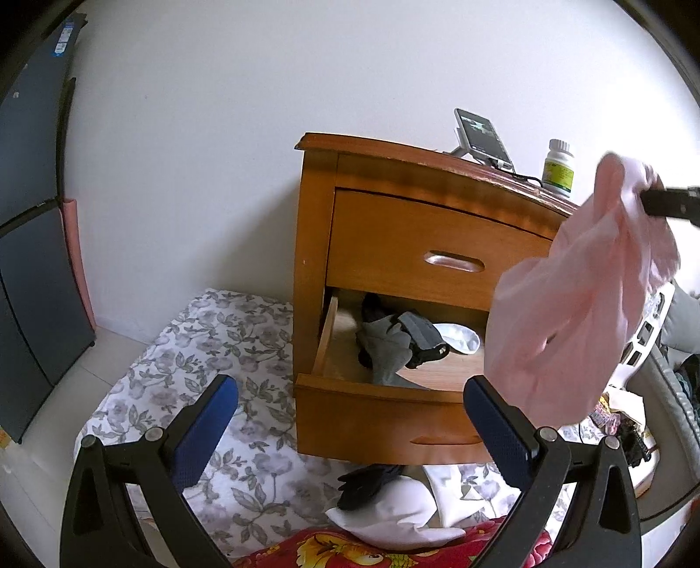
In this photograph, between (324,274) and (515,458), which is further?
(324,274)

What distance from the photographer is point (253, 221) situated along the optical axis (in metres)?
0.757

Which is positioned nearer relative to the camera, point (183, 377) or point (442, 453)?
point (442, 453)

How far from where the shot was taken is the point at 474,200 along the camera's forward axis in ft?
1.057

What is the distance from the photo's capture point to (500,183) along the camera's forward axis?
0.281 meters

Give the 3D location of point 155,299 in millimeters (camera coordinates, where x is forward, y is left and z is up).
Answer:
(948, 842, 5)

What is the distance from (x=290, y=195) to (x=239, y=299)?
37.0 centimetres

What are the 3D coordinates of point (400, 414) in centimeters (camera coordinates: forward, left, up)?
(25.6, -5.3, -11.8)

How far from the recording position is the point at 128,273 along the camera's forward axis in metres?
0.898

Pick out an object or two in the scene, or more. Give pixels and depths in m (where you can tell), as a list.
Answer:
- open drawer (381, 402): 0.247 m
- pink underwear (582, 306)

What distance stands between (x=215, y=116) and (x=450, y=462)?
3.258ft

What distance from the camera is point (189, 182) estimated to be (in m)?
0.702

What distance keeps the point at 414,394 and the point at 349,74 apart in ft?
2.444

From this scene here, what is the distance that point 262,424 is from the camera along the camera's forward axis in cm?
46.6

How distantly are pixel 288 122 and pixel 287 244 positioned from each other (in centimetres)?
36.7

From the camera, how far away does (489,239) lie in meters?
0.350

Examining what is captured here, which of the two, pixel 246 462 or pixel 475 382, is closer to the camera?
pixel 475 382

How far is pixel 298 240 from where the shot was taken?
0.371 metres
